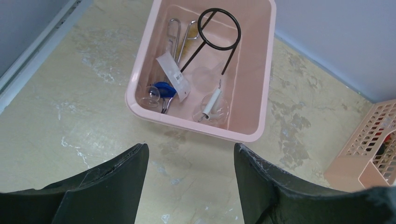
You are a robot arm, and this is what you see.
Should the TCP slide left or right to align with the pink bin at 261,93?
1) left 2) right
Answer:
2
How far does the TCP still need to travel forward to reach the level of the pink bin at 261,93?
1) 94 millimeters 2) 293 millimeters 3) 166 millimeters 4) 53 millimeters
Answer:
3
